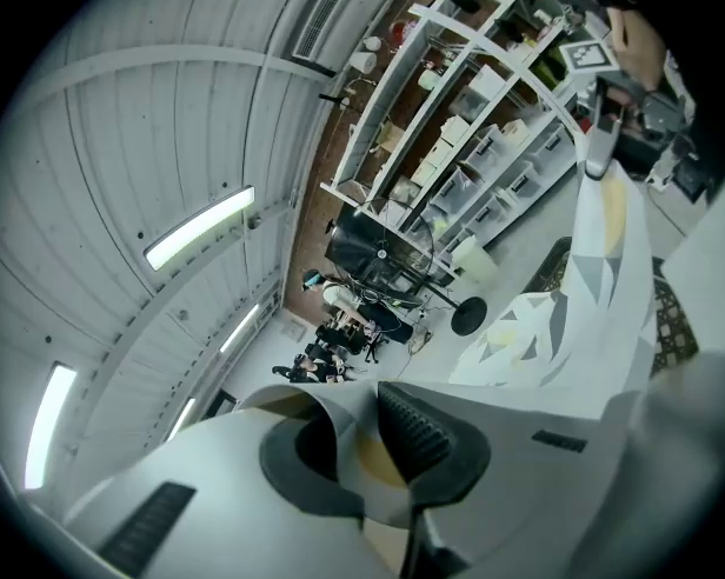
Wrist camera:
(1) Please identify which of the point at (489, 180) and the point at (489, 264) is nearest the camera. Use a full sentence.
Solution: In the depth comparison of the point at (489, 180) and the point at (489, 264), the closer one is the point at (489, 180).
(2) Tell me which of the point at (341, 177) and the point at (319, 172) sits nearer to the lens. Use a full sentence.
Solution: Of the point at (341, 177) and the point at (319, 172), the camera is closer to the point at (341, 177).
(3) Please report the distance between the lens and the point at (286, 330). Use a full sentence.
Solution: Along the camera's viewing axis, the point at (286, 330) is 5.03 metres out.
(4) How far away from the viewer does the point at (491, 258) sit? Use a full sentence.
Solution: The point at (491, 258) is at a depth of 1.60 metres.
